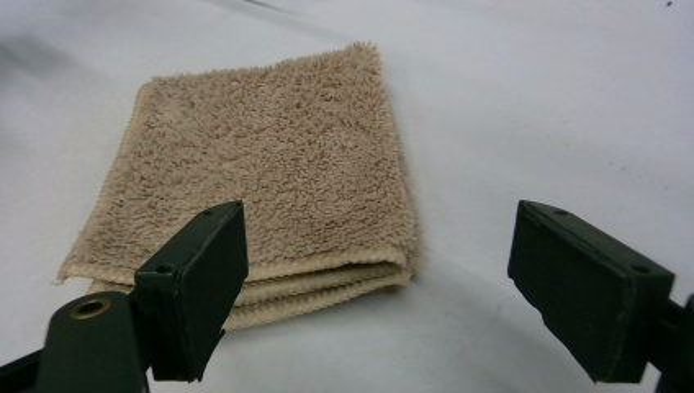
(1) Check the photo: how much farther is the surface at (63, 236) than the surface at (400, 347), in meters? No need to be exact.
Solution: 0.05 m
(2) Estimate depth: the surface at (606, 31). Measure in meters. No need to be exact.
Solution: 0.19 m
(3) Distance of the surface at (92, 25) from the lens, in meters? No need to be exact.
Solution: 0.28 m
(4) depth from camera for the surface at (208, 38)
Measure in meters. No need to be exact.
Solution: 0.24 m
(5) How do the surface at (423, 167) and the surface at (172, 53) compare, which is closer to the camera?
Solution: the surface at (423, 167)
(6) Checking: how far is the surface at (400, 347) from the surface at (172, 53), in meters? No need to be exact.
Solution: 0.23 m
(7) How far apart, point to point, are the surface at (63, 236) and the surface at (423, 167), in meters? No need to be exact.
Solution: 0.17 m
